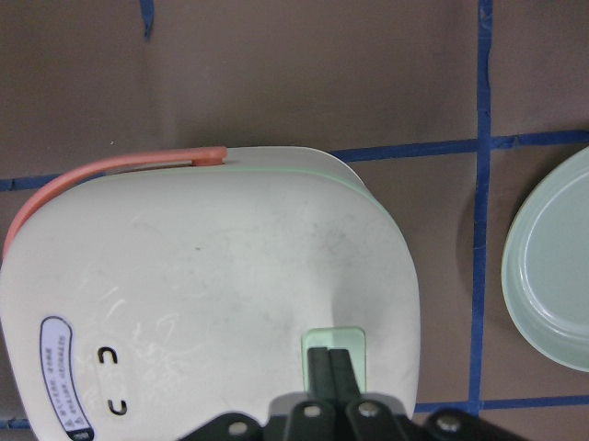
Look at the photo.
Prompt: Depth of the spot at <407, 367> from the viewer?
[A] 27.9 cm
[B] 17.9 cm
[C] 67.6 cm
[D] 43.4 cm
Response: B

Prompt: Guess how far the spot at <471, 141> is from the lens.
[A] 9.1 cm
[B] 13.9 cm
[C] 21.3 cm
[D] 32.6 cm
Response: D

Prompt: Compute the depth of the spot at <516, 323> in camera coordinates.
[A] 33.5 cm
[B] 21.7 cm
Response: A

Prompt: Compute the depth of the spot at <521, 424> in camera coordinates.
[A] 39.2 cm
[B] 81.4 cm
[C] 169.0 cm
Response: A

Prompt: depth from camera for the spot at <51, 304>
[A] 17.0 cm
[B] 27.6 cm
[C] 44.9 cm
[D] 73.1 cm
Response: A

